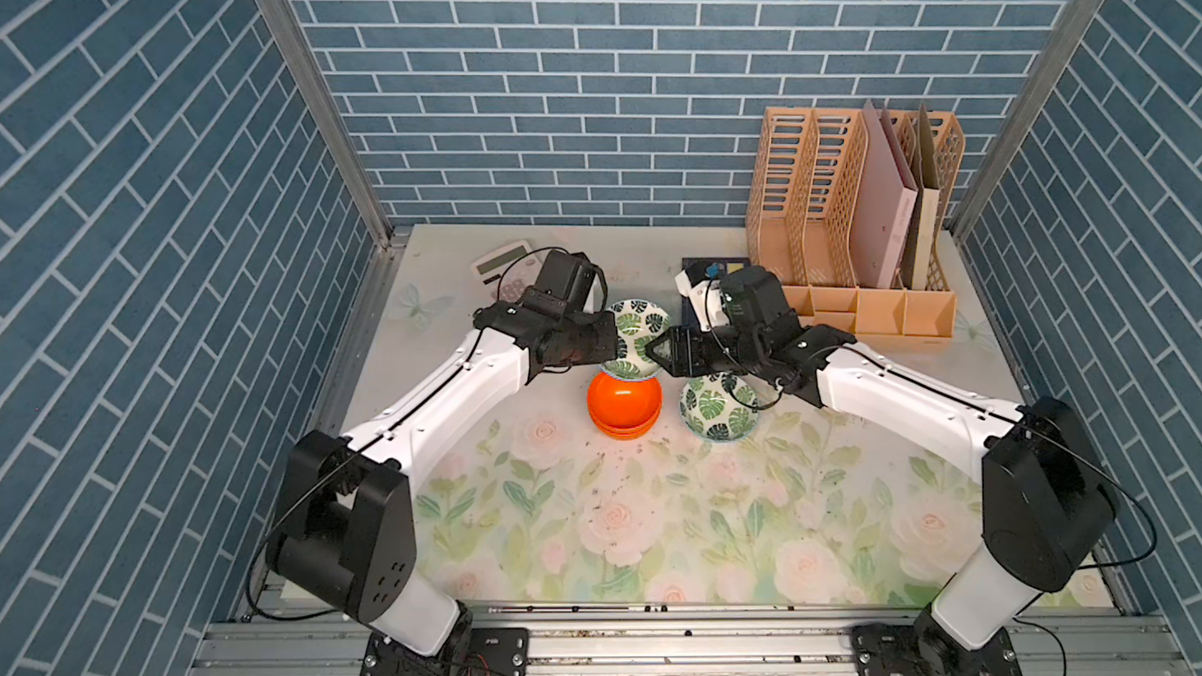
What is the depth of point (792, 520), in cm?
86.9
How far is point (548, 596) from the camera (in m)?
0.804
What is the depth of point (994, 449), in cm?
47.1
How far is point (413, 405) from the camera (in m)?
0.501
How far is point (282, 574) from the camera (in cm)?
46.0
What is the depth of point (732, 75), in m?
1.008
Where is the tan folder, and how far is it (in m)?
(925, 238), 0.948 m
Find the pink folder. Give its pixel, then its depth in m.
(882, 234), 0.975 m
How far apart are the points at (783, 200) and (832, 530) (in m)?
0.625
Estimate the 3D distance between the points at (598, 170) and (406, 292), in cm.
42.8
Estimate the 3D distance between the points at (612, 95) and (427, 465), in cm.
72.8
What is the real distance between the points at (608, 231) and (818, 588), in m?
0.737
